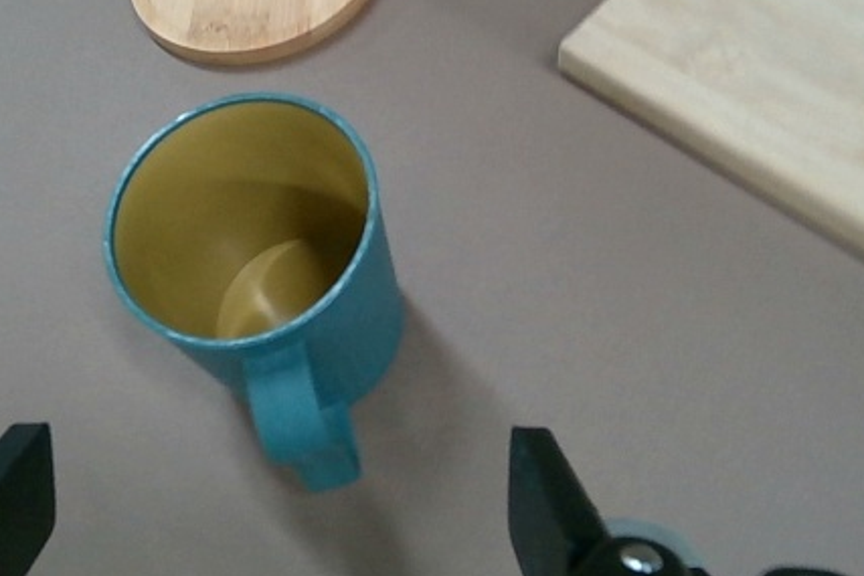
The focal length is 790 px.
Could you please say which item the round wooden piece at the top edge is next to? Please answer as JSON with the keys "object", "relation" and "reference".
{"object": "round wooden piece", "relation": "next to", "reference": "blue mug"}

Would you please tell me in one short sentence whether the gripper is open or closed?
The gripper is open, with its two dark fingers wide apart.

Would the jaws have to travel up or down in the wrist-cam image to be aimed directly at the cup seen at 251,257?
up

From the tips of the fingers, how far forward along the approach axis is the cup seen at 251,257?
around 16.0 cm

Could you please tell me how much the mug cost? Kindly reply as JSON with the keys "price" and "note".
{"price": null, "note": "I'm sorry, but the photo doesn't show what the mug cost, so I can't tell."}

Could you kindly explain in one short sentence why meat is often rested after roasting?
Resting helps the meat keep more of its juices when it is sliced.

